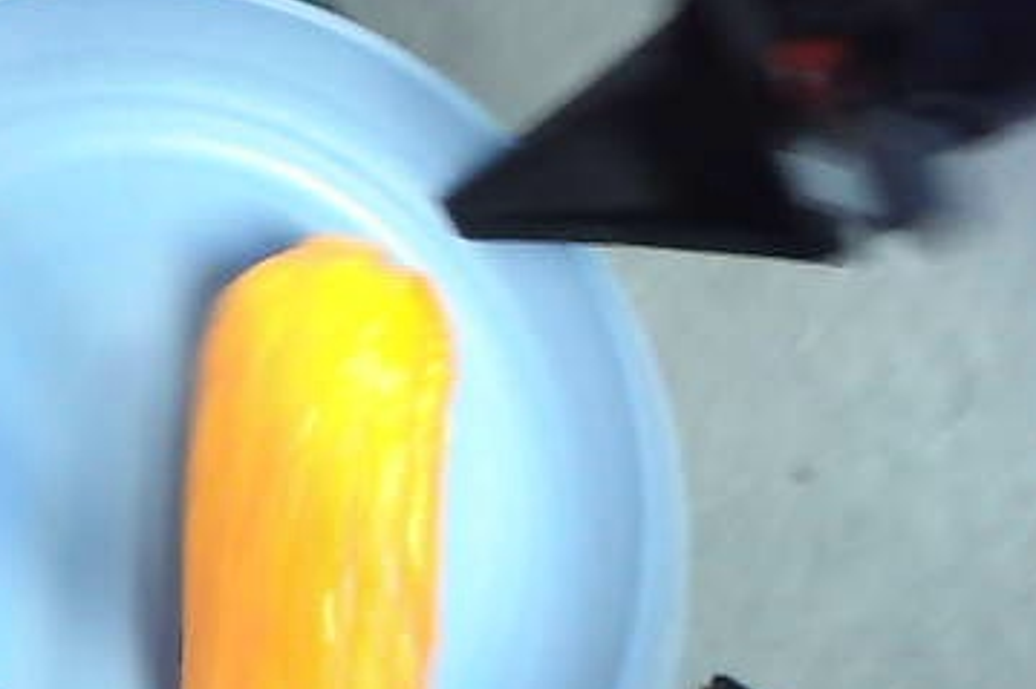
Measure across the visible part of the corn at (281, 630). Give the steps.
Actual size ~ 4.5 cm
Edge pixels: (183, 624), (436, 640)
Size in the image = sqrt((436 - 183)**2 + (640 - 624)**2) = 254 px
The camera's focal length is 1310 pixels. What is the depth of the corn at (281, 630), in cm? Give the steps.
Distance = focal length * actual size / size in the image = 1310 * 4.5 / 254 = 23.2 cm
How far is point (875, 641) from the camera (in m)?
0.41
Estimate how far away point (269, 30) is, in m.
0.26
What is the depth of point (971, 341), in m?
0.46
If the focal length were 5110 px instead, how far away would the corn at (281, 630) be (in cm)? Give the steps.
Distance = focal length * actual size / size in the image = 5110 * 4.5 / 254 = 90.5 cm
